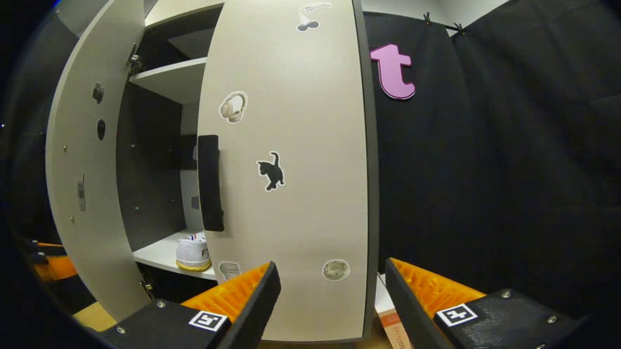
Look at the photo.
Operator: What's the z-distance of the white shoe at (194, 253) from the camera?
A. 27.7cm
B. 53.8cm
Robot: B
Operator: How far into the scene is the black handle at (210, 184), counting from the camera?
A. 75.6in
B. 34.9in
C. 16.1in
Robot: C
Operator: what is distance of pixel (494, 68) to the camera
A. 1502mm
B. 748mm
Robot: B
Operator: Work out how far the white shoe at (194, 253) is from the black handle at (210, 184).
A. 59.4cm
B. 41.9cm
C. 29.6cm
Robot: C
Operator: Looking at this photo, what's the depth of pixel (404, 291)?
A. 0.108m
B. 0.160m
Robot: A
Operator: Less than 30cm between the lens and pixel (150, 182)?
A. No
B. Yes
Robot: A
